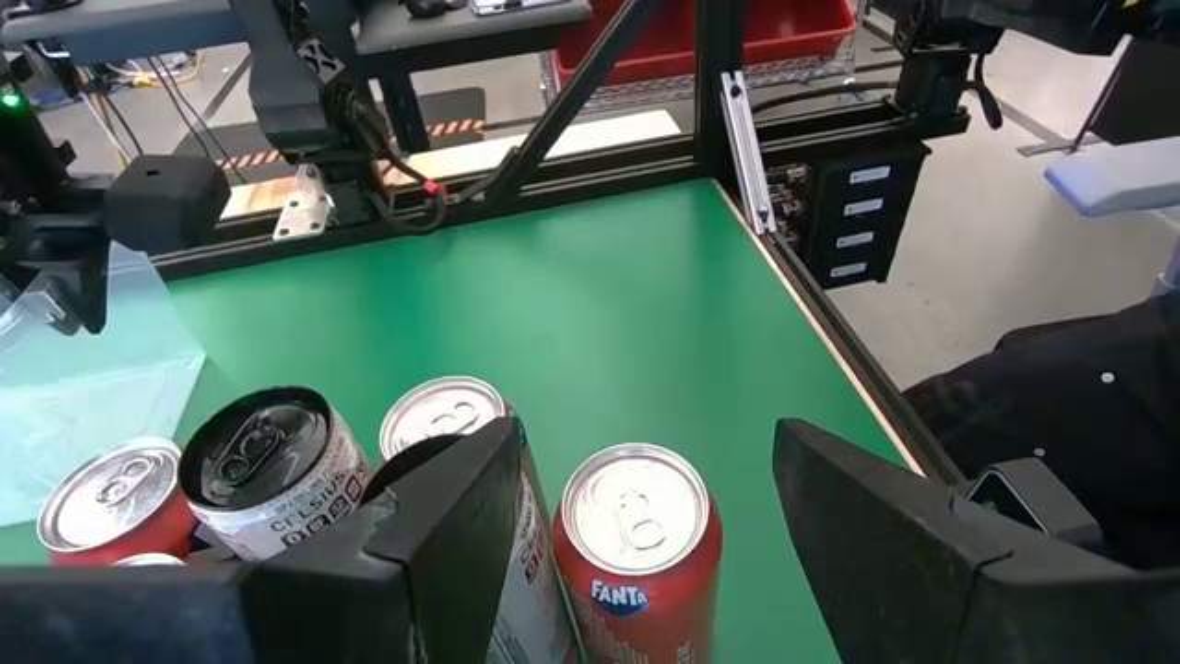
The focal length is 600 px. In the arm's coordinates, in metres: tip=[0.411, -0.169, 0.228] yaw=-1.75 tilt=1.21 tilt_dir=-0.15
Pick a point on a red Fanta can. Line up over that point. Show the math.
Red Fanta can: pixel (631, 537)
Going straight down, the gripper lands: below the image
Error right in the image ≈ -0.005 m
Error up in the image ≈ 0.043 m
Image right, in the arm's axes = (cos(yaw), sin(yaw)) = (cos(-1.75), sin(-1.75)) = (-0.178, -0.984)
Image up, in the arm's axes = (-sin(yaw), cos(yaw)) = (0.984, -0.178)
Move = error right * image right + error up * image up = -0.005 * (-0.178, -0.984) + 0.043 * (0.984, -0.178) = (0.043, -0.003) m
New position = tip + move = (0.411, -0.169) + (0.043, -0.003) = (0.454, -0.172) m
Length of the move = sqrt(0.043^2 + (-0.003)^2) = 0.043 m
Lined up before the move (within 0.02 m)? 0.043 >= 0.02, so no
